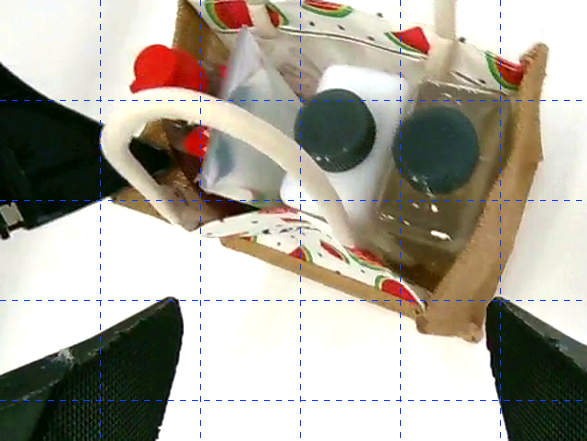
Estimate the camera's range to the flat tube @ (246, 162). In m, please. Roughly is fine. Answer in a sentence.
It's 0.25 metres away.

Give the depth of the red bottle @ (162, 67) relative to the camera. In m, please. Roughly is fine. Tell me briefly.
Approximately 0.24 metres.

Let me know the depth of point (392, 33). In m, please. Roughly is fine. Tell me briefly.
About 0.27 metres.

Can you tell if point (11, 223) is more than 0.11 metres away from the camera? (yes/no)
yes

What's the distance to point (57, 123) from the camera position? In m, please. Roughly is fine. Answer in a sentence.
Point (57, 123) sits about 0.28 metres away.

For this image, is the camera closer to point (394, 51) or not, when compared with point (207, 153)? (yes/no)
no

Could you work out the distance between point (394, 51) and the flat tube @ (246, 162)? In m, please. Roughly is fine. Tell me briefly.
Roughly 0.10 metres.

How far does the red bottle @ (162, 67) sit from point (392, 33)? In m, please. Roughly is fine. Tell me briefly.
Estimated: 0.11 metres.

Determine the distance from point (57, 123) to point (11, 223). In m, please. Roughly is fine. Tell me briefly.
Around 0.06 metres.

